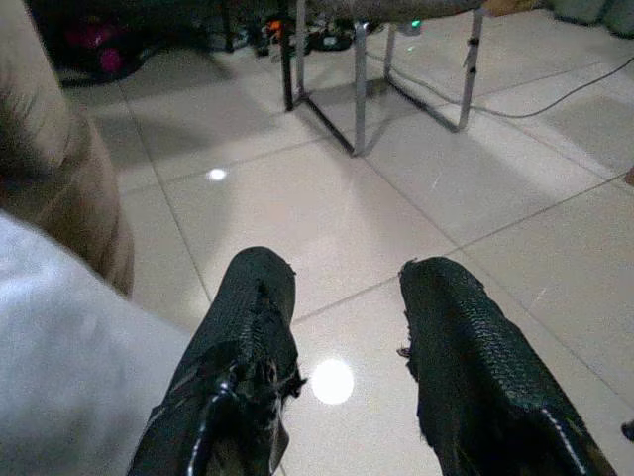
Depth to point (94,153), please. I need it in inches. It's roughly 26.2 in from the lens.
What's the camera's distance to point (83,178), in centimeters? I'd estimate 60.6 cm.
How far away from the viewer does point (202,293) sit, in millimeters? Around 841 mm.
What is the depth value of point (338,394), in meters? About 0.706 m.
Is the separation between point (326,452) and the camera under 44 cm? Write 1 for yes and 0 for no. 0
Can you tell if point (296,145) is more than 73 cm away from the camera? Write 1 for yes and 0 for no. 1
